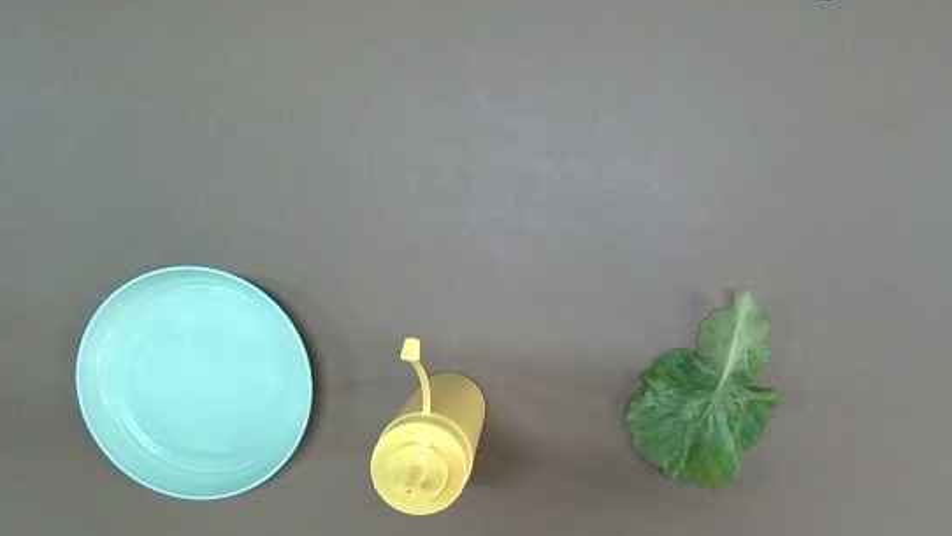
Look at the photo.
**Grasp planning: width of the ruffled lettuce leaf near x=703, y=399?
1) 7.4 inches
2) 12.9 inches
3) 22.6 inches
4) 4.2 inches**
4) 4.2 inches

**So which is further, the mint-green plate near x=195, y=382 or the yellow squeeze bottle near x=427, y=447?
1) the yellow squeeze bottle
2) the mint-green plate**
2) the mint-green plate

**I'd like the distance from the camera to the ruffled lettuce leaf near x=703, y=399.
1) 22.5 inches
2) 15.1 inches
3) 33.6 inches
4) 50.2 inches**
1) 22.5 inches

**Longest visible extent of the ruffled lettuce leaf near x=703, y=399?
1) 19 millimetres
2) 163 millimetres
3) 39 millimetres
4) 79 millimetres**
2) 163 millimetres

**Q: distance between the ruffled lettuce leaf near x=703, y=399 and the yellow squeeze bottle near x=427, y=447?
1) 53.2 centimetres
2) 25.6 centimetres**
2) 25.6 centimetres

